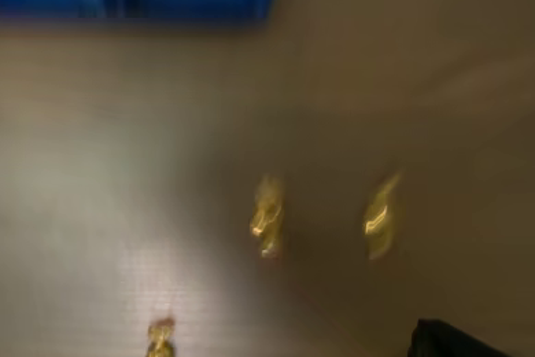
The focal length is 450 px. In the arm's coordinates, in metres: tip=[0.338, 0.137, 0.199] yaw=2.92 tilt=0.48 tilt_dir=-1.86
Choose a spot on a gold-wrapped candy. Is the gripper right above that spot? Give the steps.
Gold-wrapped candy: pixel (380, 216)
Where the gripper would land: (197, 220)
Gap right in the picture ~ 0.130 m
Gap up in the picture ~ 0.006 m
Picture right, in the arm's axes = (cos(yaw), sin(yaw)) = (cos(2.92), sin(2.92)) = (-0.976, 0.220)
Picture up, in the arm's axes = (-sin(yaw), cos(yaw)) = (-0.220, -0.976)
Move = gap right * picture right + gap up * picture up = 0.130 * (-0.976, 0.220) + 0.006 * (-0.220, -0.976) = (-0.128, 0.023) m
Target = tip + move = (0.338, 0.137) + (-0.128, 0.023) = (0.210, 0.160) m
Length of the move = sqrt((-0.128)**2 + 0.023**2) = 0.130 m
Lined up (within 0.02 m)? 0.130 >= 0.02, so no
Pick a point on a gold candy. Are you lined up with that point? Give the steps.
Gold candy: pixel (270, 191)
Where the gripper would land: (197, 220)
Gap right in the picture ~ 0.050 m
Gap up in the picture ~ 0.022 m
Picture right, in the arm's axes = (cos(yaw), sin(yaw)) = (cos(2.92), sin(2.92)) = (-0.976, 0.220)
Picture up, in the arm's axes = (-sin(yaw), cos(yaw)) = (-0.220, -0.976)
Move = gap right * picture right + gap up * picture up = 0.050 * (-0.976, 0.220) + 0.022 * (-0.220, -0.976) = (-0.054, -0.010) m
Target = tip + move = (0.338, 0.137) + (-0.054, -0.010) = (0.284, 0.127) m
Length of the move = sqrt((-0.054)**2 + (-0.010)**2) = 0.055 m
Lined up (within 0.02 m)? 0.055 >= 0.02, so no
